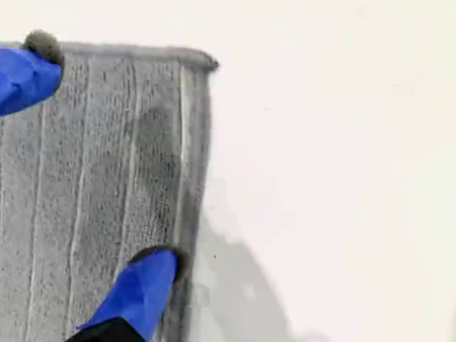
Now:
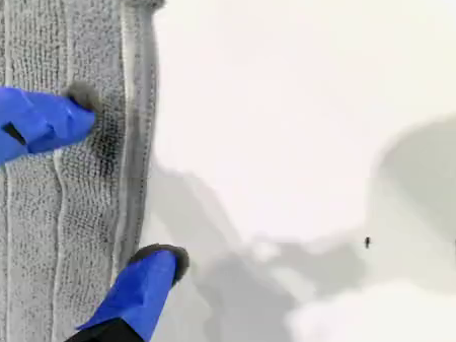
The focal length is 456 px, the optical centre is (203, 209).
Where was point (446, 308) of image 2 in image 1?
out of view
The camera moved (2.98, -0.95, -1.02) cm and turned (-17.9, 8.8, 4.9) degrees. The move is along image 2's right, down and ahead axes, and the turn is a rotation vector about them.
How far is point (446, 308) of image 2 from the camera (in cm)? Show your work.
Same point in image 1: out of view, so can't triangulate
Estimated depth ≈ 12.7 cm
